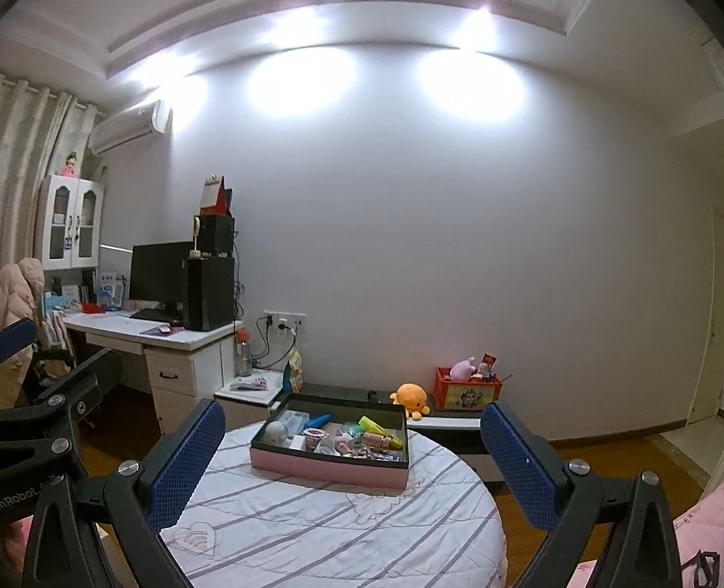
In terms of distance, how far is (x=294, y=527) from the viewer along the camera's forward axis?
1.087 feet

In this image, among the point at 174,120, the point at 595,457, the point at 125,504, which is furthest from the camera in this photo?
the point at 174,120

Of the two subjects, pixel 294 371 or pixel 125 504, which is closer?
pixel 125 504

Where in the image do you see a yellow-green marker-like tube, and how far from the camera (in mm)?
[377, 429], 572 mm

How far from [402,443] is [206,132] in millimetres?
2057

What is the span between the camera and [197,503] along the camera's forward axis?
13.15 inches

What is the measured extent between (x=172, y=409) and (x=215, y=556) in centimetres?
120.2

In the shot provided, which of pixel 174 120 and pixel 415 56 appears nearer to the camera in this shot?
pixel 415 56

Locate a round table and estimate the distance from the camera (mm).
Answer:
[337, 537], 322 mm

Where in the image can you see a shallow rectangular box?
[330, 465]

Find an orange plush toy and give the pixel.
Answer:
(410, 398)

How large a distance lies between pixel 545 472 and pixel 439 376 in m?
1.49

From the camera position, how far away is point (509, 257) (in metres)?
1.53

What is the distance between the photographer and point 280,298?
1.65m

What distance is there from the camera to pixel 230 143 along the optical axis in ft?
5.30

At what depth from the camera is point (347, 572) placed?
0.26m

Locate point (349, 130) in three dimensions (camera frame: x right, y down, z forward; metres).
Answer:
(-0.062, -0.923, 1.550)

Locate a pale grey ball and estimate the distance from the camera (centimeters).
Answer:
[278, 430], 50.4 centimeters

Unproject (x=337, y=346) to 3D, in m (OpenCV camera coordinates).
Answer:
(-0.134, 0.286, 1.641)

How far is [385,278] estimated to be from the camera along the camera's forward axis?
1.59m

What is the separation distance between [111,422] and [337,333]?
1721 millimetres

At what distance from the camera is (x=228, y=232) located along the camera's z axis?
149.6cm
